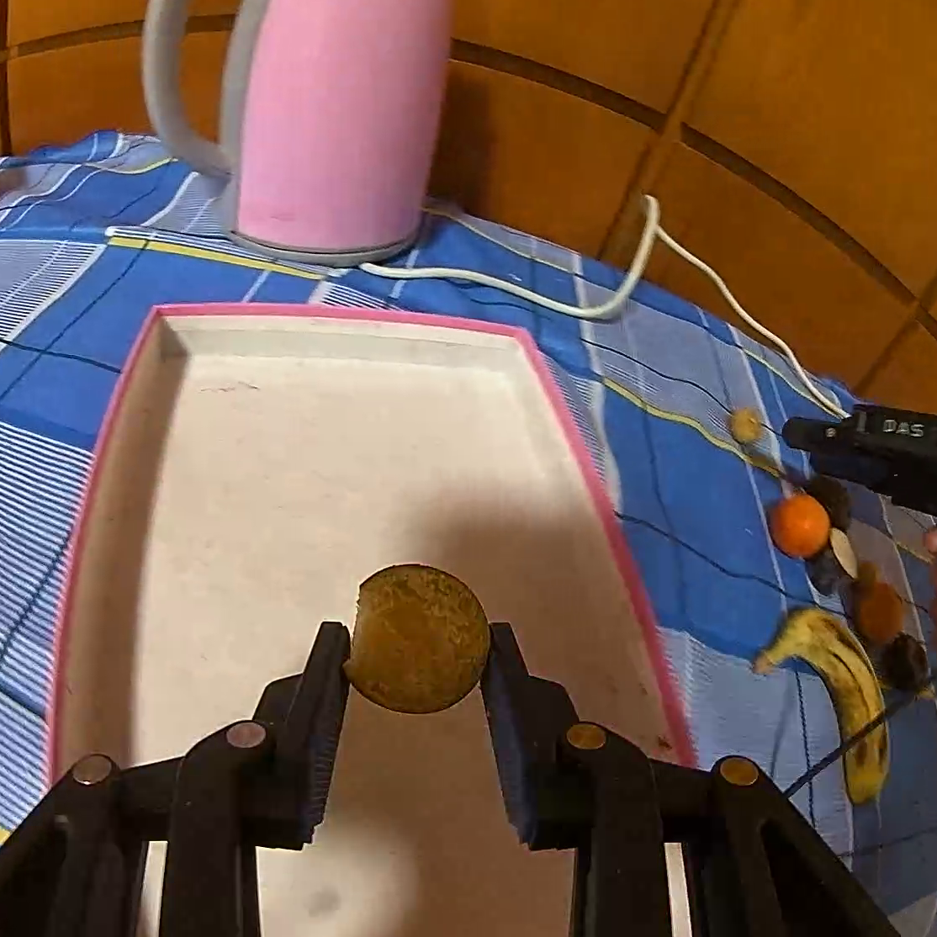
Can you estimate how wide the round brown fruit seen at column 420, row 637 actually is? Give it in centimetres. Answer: Looks like 2.8 centimetres.
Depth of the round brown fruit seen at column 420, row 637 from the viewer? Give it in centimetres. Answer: Its depth is about 9.9 centimetres.
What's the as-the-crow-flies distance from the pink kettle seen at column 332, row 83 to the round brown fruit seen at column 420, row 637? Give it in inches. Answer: They're about 10.9 inches apart.
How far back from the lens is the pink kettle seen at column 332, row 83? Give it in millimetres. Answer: The depth is 209 millimetres.
